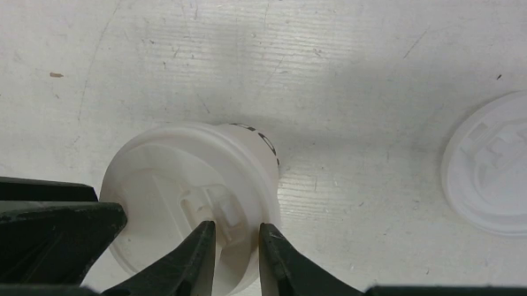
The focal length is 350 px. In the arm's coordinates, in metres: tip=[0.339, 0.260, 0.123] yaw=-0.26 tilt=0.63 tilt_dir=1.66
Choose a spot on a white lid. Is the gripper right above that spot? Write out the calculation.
White lid: at (484, 160)
Going straight down, the gripper lands at: (235, 229)
Offset right in the image: about 0.132 m
Offset up in the image: about 0.017 m
Image right, in the arm's axes = (cos(yaw), sin(yaw)) = (cos(-0.26), sin(-0.26)) = (0.966, -0.257)
Image up, in the arm's axes = (-sin(yaw), cos(yaw)) = (0.257, 0.966)
Move = offset right * image right + offset up * image up = 0.132 * (0.966, -0.257) + 0.017 * (0.257, 0.966) = (0.132, -0.018) m
New position = tip + move = (0.339, 0.260) + (0.132, -0.018) = (0.471, 0.242) m
Distance to move = sqrt(0.132^2 + (-0.018)^2) = 0.133 m
Lined up (within 0.02 m)? 0.133 >= 0.02, so no
